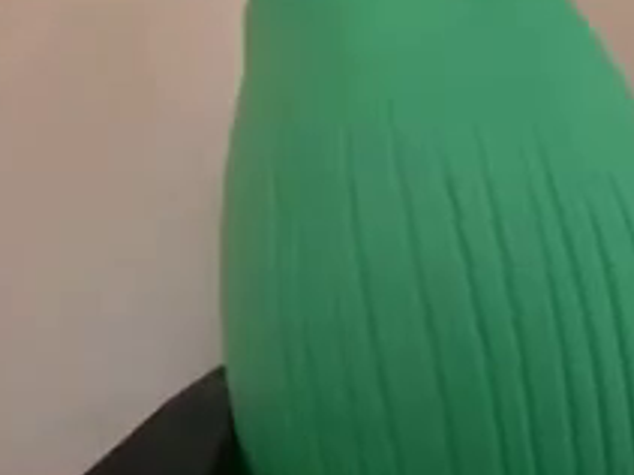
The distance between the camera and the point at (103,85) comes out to 12.7 centimeters.
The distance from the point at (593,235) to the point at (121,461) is 4.2 centimeters.
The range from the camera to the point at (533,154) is 7.8 centimeters.
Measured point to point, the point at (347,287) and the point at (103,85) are 6.3 centimeters apart.
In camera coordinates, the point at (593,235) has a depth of 7.6 centimeters.
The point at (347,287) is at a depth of 7.7 centimeters.
